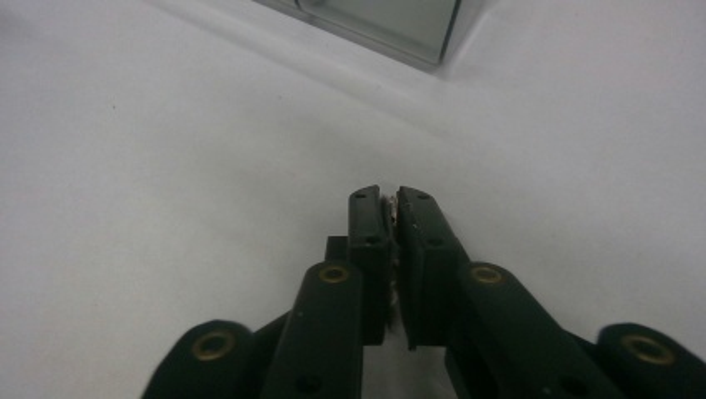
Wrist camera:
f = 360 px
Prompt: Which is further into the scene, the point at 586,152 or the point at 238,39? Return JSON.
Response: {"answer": "point at 238,39"}

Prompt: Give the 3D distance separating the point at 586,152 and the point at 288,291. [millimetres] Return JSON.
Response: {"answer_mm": 115}

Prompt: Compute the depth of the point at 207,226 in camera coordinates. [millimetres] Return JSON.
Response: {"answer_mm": 118}

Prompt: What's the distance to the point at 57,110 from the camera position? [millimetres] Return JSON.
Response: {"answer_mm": 136}

